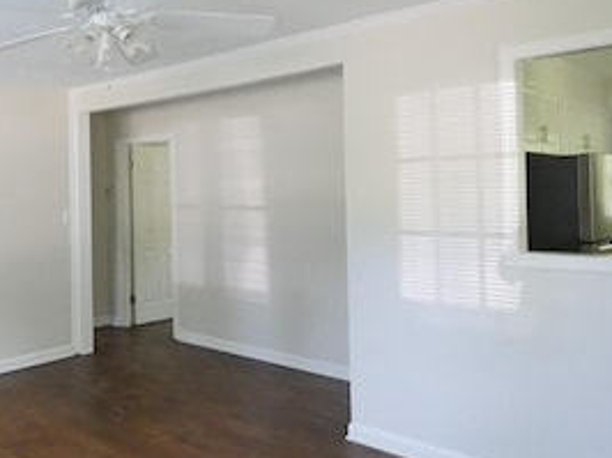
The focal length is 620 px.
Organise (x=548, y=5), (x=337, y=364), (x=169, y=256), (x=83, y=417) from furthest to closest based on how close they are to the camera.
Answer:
1. (x=169, y=256)
2. (x=337, y=364)
3. (x=83, y=417)
4. (x=548, y=5)

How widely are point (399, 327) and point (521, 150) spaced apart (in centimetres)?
112

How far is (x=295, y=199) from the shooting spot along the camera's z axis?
17.3 ft

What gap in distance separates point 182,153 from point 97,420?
2.84 meters

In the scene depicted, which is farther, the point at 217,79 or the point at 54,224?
the point at 54,224

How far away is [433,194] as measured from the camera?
352 cm

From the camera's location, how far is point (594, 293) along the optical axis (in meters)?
3.18

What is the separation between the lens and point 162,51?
13.1 feet

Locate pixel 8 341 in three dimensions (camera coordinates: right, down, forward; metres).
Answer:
(-2.51, 0.95, 4.83)

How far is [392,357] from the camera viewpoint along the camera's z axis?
3.72 metres

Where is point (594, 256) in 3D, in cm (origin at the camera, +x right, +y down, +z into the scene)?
(124, 11, 319)

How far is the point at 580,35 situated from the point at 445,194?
930mm

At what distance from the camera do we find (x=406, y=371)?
3.68 metres

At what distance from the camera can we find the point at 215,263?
5.81 meters

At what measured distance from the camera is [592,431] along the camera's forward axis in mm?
3217

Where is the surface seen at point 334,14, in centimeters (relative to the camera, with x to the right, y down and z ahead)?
(12, -117, 346)

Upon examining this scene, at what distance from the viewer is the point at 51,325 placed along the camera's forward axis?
205 inches

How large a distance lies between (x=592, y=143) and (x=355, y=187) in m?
2.38

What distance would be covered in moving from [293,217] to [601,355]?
263 centimetres

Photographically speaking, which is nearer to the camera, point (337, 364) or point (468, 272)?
point (468, 272)

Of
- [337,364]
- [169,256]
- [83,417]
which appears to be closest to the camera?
[83,417]

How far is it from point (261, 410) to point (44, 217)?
251 centimetres

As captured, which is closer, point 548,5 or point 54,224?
point 548,5
